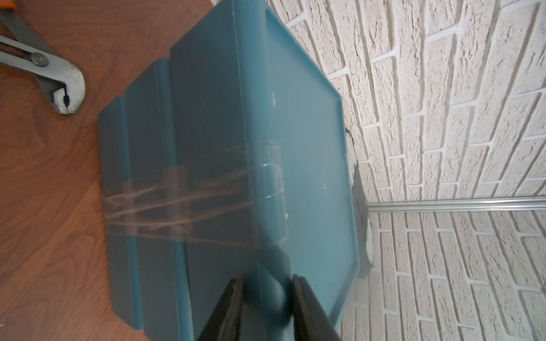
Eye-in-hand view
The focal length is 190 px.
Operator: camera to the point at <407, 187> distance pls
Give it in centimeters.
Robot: 76.3 centimeters.
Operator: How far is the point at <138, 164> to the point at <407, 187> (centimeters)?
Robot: 89.6 centimeters.
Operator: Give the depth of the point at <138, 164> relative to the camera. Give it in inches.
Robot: 6.0 inches.
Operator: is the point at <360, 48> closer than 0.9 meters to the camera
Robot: Yes.
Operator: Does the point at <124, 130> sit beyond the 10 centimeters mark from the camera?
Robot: Yes.
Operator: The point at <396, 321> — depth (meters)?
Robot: 0.631 meters.
